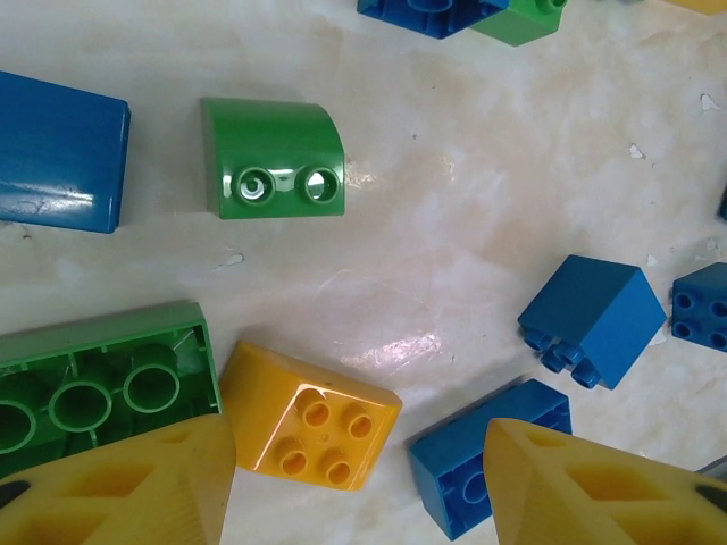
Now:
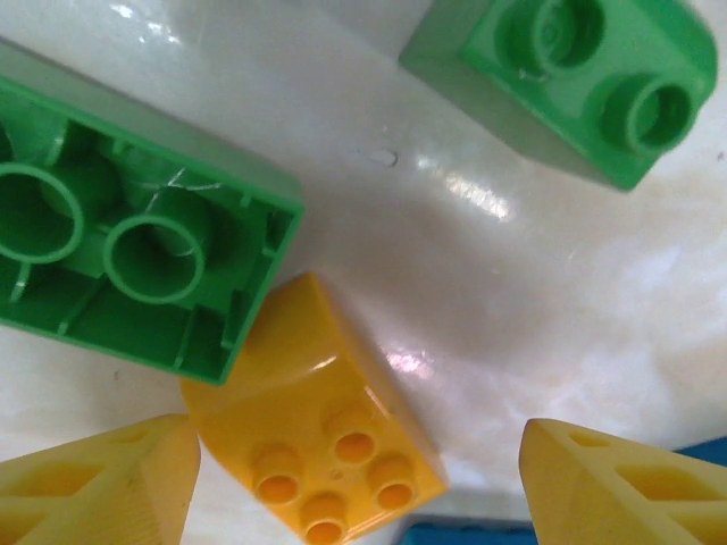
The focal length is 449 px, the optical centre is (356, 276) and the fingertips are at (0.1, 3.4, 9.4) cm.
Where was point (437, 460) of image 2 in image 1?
[388, 395]
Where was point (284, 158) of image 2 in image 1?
[185, 294]
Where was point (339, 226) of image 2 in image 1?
[237, 308]
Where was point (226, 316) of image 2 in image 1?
[207, 392]
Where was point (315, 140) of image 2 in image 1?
[194, 275]
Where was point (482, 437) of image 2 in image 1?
[411, 366]
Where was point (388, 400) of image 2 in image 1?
[325, 380]
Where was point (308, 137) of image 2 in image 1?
[189, 276]
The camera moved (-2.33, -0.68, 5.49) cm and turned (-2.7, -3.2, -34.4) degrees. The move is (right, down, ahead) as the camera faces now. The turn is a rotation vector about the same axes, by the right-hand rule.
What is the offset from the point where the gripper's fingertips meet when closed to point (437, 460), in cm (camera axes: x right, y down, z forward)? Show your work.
Match in image 1: (388, 395)
Lens distortion: small
Corrected for the turn = (388, 395) rotated by (2.7, 3.2, 34.4) degrees = (345, 378)
Parallax in x = 345 - 437 = -92 px
Pixels from centre = 345 - 356 = -11 px
Depth = (focal length * move right - pixels from centre * move ahead) / parallax = (449 * (-2.33) - (-11) * 5.49) / (-92) = (-1046.17 - (-60.39)) / (-92) = -985.78 / (-92) = 10.7 cm
Right of the camera = (x - centre x) * depth / focal length = (437 - 356) * 10.7 / 449 = 1.9 cm
Down from the camera = (y - centre y) * depth / focal length = (460 - 276) * 10.7 / 449 = 4.4 cm
Offset = (right, down, depth) - fingertips = (1.9, 4.4, 10.7) - (0.1, 3.4, 9.4) = (1.8, 1.0, 1.3) cm
Between the fingers? maybe
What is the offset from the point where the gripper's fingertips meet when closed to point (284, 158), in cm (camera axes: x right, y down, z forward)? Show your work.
Match in image 1: (185, 294)
Lens distortion: small
Corrected for the turn = (185, 294) rotated by (2.7, 3.2, 34.4) degrees = (236, 183)
Parallax in x = 236 - 284 = -48 px
Pixels from centre = 236 - 356 = -120 px
Depth = (focal length * move right - pixels from centre * move ahead) / parallax = (449 * (-2.33) - (-120) * 5.49) / (-48) = (-1046.17 - (-658.8)) / (-48) = -387.37 / (-48) = 8.1 cm
Right of the camera = (x - centre x) * depth / focal length = (284 - 356) * 8.1 / 449 = -1.3 cm
Down from the camera = (y - centre y) * depth / focal length = (158 - 276) * 8.1 / 449 = -2.1 cm
Offset = (right, down, depth) - fingertips = (-1.3, -2.1, 8.1) - (0.1, 3.4, 9.4) = (-1.4, -5.5, -1.3) cm
Between the fingers? no
